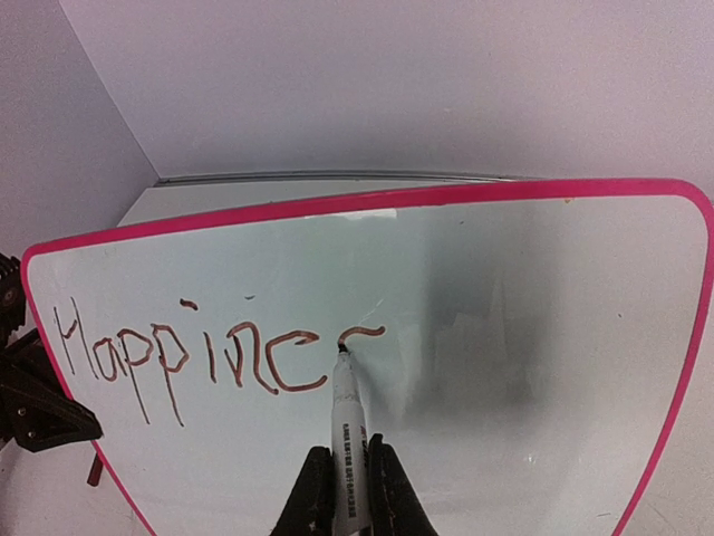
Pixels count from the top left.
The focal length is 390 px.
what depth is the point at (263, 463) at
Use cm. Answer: around 17.6cm
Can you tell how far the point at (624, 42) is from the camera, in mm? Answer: around 306mm
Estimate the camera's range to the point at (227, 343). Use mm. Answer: around 155mm
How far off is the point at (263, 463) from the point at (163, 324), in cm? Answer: around 8.6cm
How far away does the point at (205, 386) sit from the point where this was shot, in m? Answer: around 0.166m
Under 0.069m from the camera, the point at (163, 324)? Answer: no
